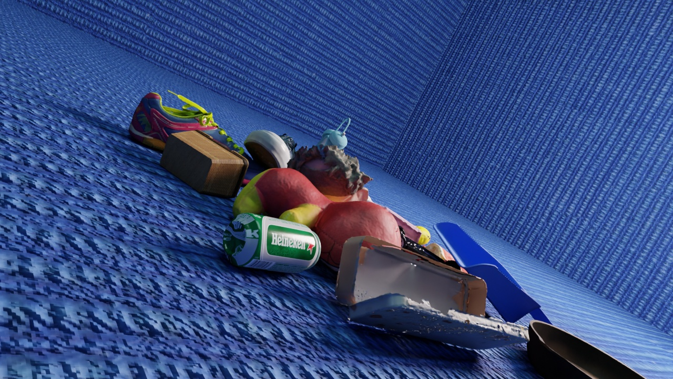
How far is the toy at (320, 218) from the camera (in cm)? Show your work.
Edges: (249, 182), (399, 244)
Actual size ≈ 20.7 cm
Size in pixels = sqrt((399 - 249)^2 + (244 - 182)^2) = 162 px
Focal length ≈ 480 px
Depth = focal length * actual size / size in pixels = 480 * 20.7 / 162 = 61.3 cm
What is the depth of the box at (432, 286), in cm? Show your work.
Edges: (336, 281), (528, 333)
Actual size ≈ 21.8 cm
Size in pixels = sqrt((528 - 336)^2 + (333 - 281)^2) = 199 px
Depth = focal length * actual size / size in pixels = 480 * 21.8 / 199 = 52.6 cm
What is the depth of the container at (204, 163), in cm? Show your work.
Edges: (165, 142), (240, 186)
Actual size ≈ 12.1 cm
Size in pixels = sqrt((240 - 165)^2 + (186 - 142)^2) = 87 px
Depth = focal length * actual size / size in pixels = 480 * 12.1 / 87 = 66.8 cm
